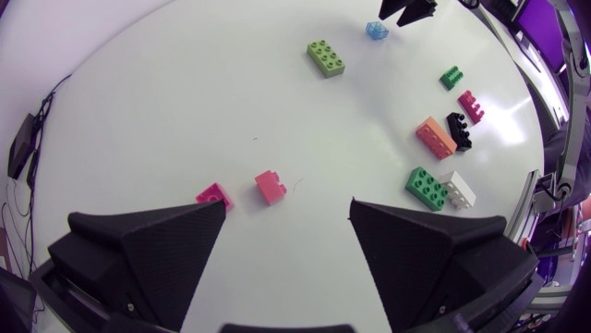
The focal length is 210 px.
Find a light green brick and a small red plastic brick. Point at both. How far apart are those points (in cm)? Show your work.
Light green brick: pixel (329, 63), depth ≈ 28.3 cm
Small red plastic brick: pixel (273, 191), depth ≈ 21.4 cm
Difference in the image plane ≈ 18.4 cm
Depth difference = 28.3 − 21.4 = 6.9 cm
Straight-line distance = √(difference in the image plane² + depth difference²) = √(18.4² + 6.9²) = 19.7 cm
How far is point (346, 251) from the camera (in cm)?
22.1
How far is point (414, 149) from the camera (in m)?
0.263
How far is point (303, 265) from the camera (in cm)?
21.6
